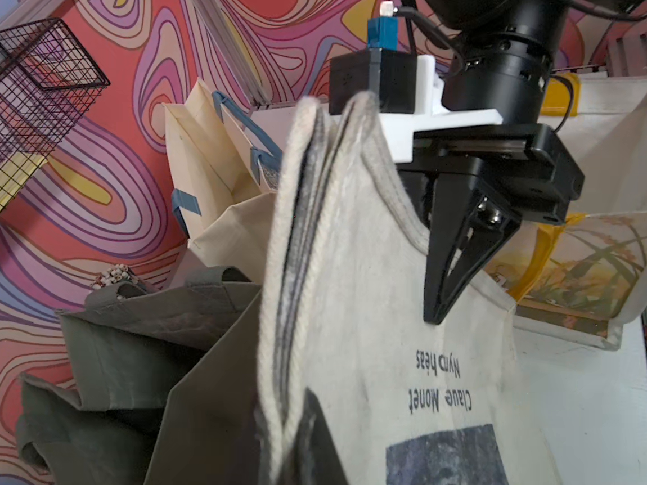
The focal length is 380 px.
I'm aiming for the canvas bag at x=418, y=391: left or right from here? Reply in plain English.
For alignment with the canvas bag at x=418, y=391, the direction of travel is right.

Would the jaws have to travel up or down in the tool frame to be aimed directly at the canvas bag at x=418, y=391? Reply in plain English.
In the gripper's frame, pointing straight at the canvas bag at x=418, y=391 requires the gripper to move down.

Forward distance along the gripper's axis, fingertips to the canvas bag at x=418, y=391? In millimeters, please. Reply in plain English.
The gripper's remaining advance to be level with the canvas bag at x=418, y=391 is 47 mm.

